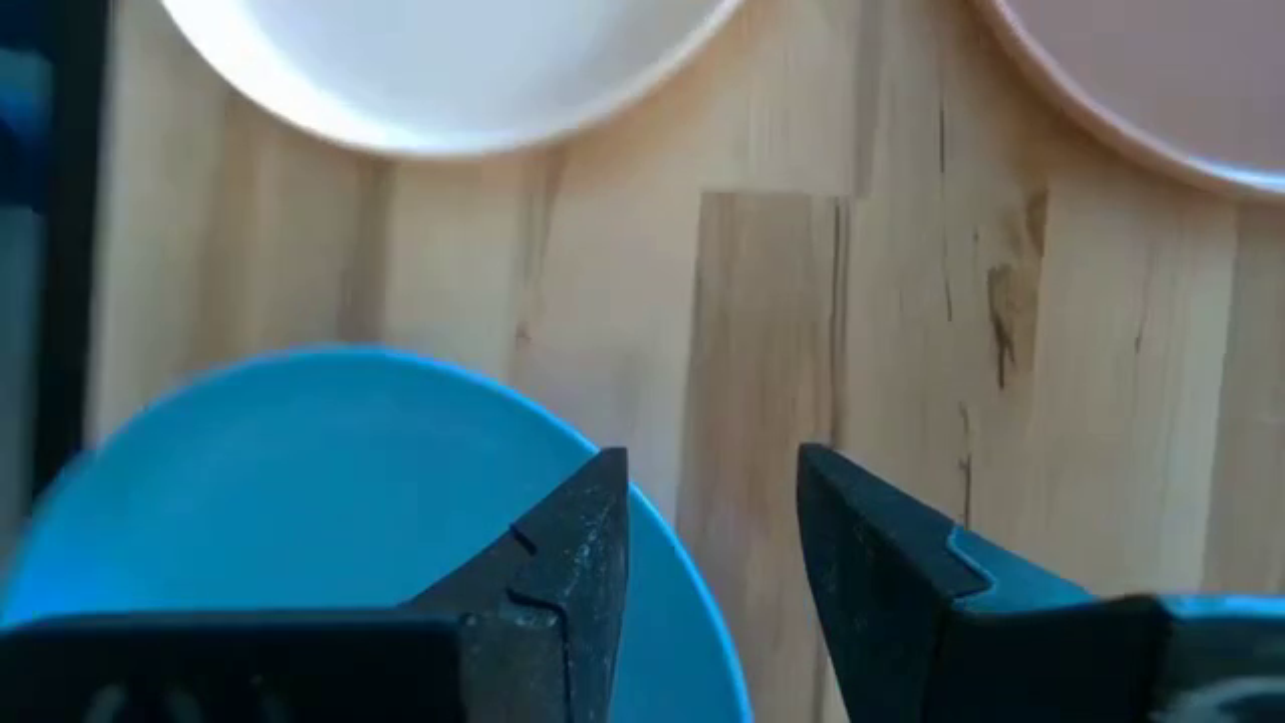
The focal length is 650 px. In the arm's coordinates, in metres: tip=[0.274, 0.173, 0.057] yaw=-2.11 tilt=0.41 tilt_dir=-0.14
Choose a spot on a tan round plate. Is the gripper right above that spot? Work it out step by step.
Tan round plate: pixel (1161, 69)
Where the gripper would land: (734, 435)
Error right in the picture ≈ 0.105 m
Error up in the picture ≈ 0.093 m
Picture right, in the arm's axes = (cos(yaw), sin(yaw)) = (cos(-2.11), sin(-2.11)) = (-0.513, -0.858)
Picture up, in the arm's axes = (-sin(yaw), cos(yaw)) = (0.858, -0.513)
Move = error right × picture right + error up × picture up = 0.105 × (-0.513, -0.858) + 0.093 × (0.858, -0.513) = (0.026, -0.138) m
New position = tip + move = (0.274, 0.173) + (0.026, -0.138) = (0.300, 0.035) m
Length of the move = √(0.026² + (-0.138)²) = 0.140 m
Lined up (within 0.02 m)? 0.140 ≥ 0.02, so no
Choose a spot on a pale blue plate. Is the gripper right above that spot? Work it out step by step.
Pale blue plate: pixel (324, 474)
Where the gripper would land: (734, 435)
Error right in the picture ≈ -0.113 m
Error up in the picture ≈ -0.012 m
Picture right, in the arm's axes = (cos(yaw), sin(yaw)) = (cos(-2.11), sin(-2.11)) = (-0.513, -0.858)
Picture up, in the arm's axes = (-sin(yaw), cos(yaw)) = (0.858, -0.513)
Move = error right × picture right + error up × picture up = -0.113 × (-0.513, -0.858) + (-0.012) × (0.858, -0.513) = (0.048, 0.103) m
New position = tip + move = (0.274, 0.173) + (0.048, 0.103) = (0.322, 0.276) m
Length of the move = √(0.048² + 0.103²) = 0.114 m
Lined up (within 0.02 m)? 0.114 ≥ 0.02, so no
